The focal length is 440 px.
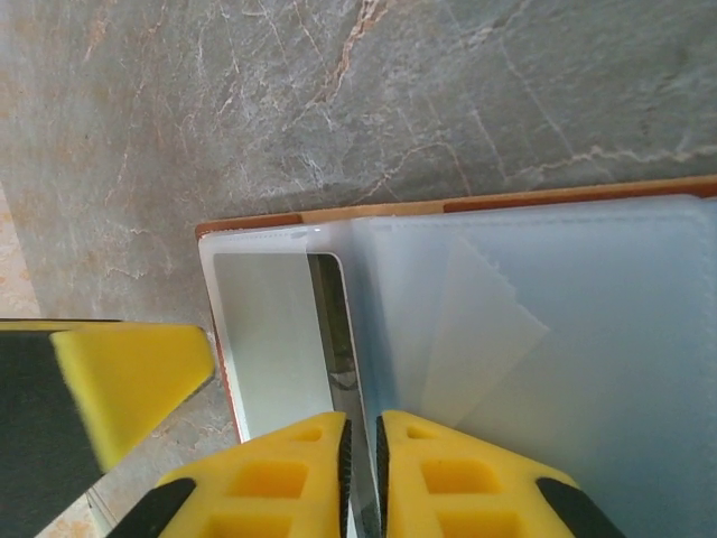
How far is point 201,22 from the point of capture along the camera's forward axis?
0.12 meters

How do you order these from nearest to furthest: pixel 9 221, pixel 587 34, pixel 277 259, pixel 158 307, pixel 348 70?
1. pixel 587 34
2. pixel 348 70
3. pixel 277 259
4. pixel 158 307
5. pixel 9 221

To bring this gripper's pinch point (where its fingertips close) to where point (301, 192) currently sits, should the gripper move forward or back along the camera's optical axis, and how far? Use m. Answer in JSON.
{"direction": "forward", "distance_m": 0.018}

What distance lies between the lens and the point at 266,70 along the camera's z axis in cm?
11.0

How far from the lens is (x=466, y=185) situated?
0.258 feet

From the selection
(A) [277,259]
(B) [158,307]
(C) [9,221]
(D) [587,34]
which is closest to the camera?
(D) [587,34]

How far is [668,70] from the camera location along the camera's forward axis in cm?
5.5

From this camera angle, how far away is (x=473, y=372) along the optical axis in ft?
0.26

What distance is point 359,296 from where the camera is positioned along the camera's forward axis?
0.313ft

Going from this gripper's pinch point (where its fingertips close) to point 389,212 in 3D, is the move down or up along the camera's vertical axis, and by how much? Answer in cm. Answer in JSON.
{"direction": "up", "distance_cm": 4.6}

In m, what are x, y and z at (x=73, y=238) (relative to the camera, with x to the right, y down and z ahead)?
(-0.195, -0.018, 0.293)

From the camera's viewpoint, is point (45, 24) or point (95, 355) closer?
point (95, 355)

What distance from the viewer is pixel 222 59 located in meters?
0.12

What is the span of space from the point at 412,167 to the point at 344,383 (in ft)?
0.17

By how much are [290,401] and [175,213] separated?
0.09m

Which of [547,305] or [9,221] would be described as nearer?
[547,305]

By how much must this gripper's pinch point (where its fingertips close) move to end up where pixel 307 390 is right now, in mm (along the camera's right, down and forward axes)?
(-15, -2, 22)

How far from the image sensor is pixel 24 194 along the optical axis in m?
0.38

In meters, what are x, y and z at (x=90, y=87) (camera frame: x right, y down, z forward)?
(-0.126, -0.082, 0.201)

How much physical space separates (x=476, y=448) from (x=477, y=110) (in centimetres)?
5.7

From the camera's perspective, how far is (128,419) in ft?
0.35

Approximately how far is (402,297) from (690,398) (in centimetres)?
4.7

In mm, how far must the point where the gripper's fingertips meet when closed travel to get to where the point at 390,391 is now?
10

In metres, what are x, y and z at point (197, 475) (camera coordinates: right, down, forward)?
(-0.025, 0.031, 0.065)

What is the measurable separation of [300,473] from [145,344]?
6.7 centimetres

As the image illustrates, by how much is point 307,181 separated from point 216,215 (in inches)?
2.00

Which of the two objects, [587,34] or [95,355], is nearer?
[587,34]
